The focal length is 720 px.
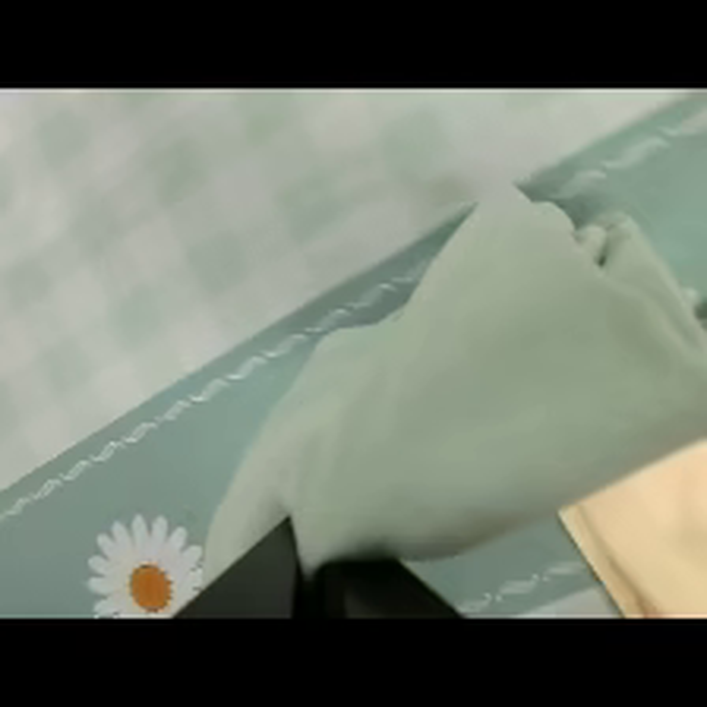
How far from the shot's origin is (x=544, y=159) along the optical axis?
17.53 inches

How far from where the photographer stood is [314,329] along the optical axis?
0.51m

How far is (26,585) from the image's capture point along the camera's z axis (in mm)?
628

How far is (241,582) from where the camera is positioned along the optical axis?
145 millimetres

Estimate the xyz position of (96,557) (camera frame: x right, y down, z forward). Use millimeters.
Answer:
(-176, 137, 603)

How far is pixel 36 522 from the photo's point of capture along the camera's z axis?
2.020 feet

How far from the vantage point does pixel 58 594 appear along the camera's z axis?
0.62 meters

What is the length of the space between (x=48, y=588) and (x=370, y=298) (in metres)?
0.37

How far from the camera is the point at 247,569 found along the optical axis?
0.499ft

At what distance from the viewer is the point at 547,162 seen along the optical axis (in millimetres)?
445

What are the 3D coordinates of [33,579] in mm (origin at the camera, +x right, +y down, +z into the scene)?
(-236, 161, 625)

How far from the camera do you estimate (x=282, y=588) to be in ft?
0.47

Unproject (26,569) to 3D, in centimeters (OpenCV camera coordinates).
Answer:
(-24.2, 15.3, 62.6)
